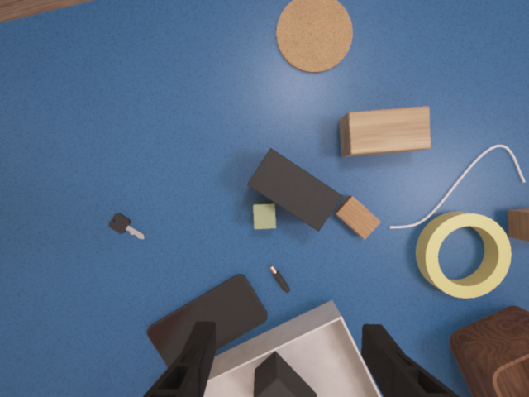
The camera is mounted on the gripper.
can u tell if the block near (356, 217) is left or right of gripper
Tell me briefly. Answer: Should be right.
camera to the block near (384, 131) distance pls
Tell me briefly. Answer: Around 0.340 m.
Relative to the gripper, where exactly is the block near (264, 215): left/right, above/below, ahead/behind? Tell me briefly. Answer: About 0.008 m left, 0.014 m up and 0.242 m forward.
